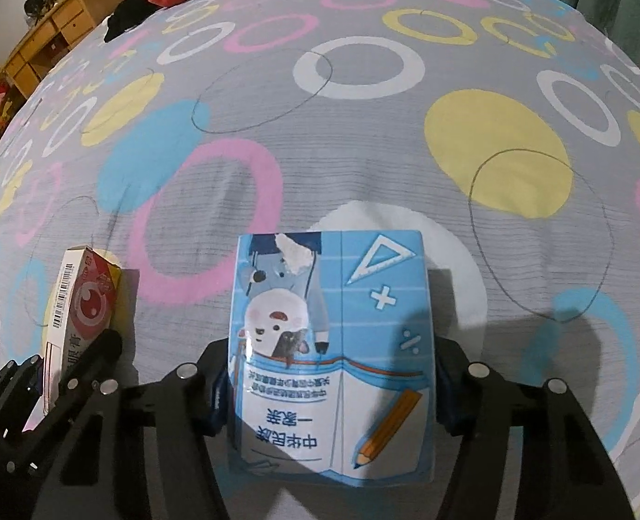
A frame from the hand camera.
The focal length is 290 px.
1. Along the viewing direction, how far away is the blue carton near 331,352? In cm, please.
7.7 centimetres.
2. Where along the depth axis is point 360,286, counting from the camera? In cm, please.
8.3 centimetres.
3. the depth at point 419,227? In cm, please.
13.0 centimetres.
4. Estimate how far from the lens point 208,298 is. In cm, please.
13.0 centimetres.
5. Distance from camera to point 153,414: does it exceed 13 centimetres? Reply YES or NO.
NO.
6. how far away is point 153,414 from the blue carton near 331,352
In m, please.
0.056 metres.
